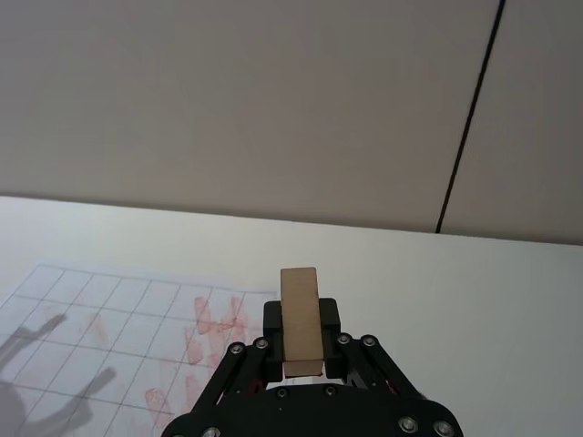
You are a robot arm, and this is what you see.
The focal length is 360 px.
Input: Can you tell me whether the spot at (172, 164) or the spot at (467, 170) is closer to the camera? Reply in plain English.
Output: The spot at (467, 170) is nearer the lens.
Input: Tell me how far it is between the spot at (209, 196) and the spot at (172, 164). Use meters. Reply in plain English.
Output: 0.054 metres
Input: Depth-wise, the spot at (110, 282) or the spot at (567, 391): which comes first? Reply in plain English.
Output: Going with the spot at (567, 391).
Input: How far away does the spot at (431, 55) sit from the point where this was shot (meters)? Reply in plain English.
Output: It's about 0.272 metres away.
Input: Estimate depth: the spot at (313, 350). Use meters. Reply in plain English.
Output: The camera is 0.156 metres from the spot at (313, 350).
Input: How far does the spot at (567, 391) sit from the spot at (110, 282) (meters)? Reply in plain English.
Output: Estimated: 0.406 metres.
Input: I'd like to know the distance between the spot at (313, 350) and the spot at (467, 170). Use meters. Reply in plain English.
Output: Approximately 0.253 metres.
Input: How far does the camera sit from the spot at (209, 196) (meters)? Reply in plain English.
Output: About 0.419 metres from the camera.
